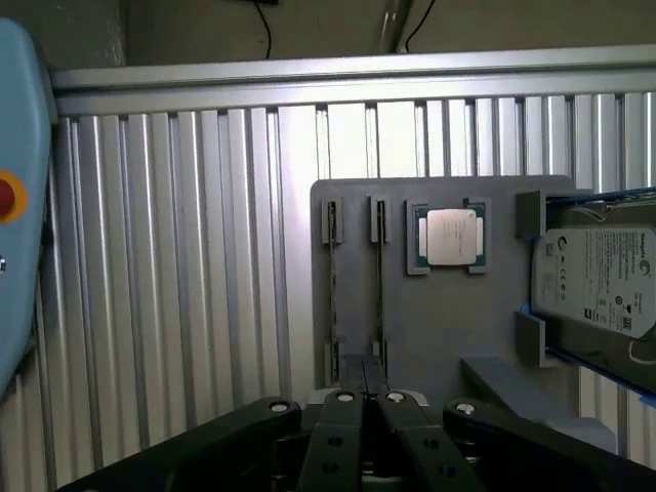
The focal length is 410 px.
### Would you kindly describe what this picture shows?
The picture shows a black gripper over a ridged metal surface, with a grey holder carrying computer parts and part of a light blue device with a red button at the left.

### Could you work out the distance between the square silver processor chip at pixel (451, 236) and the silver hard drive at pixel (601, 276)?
~10.0 cm

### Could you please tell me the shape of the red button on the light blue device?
The red button is round.

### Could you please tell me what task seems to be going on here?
A gripper seems to be handling or sorting computer parts in a grey holder.

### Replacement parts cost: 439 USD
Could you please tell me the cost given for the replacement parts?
439 USD

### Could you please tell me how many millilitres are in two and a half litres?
2,500 millilitres

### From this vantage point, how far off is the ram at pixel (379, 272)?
~31.6 cm

